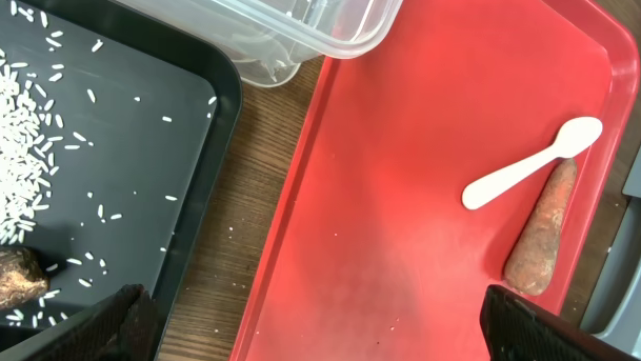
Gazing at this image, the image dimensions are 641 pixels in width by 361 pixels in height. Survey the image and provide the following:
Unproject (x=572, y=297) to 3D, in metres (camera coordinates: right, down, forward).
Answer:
(0.267, 0.124, 0.359)

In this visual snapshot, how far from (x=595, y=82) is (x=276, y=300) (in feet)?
1.153

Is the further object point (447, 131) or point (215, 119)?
point (447, 131)

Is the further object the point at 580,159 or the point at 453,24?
the point at 580,159

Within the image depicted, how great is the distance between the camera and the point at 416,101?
0.255 metres

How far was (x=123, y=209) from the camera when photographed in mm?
194

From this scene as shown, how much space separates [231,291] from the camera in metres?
0.225

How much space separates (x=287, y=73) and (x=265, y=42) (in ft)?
0.078

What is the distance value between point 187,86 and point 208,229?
88mm

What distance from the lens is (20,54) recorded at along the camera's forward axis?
0.169 metres

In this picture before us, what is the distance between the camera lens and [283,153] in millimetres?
226

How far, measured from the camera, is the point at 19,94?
171 mm

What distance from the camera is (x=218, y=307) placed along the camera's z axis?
22.3cm

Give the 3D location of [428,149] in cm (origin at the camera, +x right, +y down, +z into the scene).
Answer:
(8.4, -2.4, 26.4)

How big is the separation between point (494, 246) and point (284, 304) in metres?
0.192

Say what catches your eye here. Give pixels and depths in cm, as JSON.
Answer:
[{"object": "black tray", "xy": [192, 202], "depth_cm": 20.0}, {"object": "red tray", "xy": [403, 202], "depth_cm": 26.2}, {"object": "carrot-like stick", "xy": [537, 233], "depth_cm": 29.5}, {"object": "white spoon", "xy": [529, 164], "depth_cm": 29.1}]

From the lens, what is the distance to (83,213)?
0.187 meters
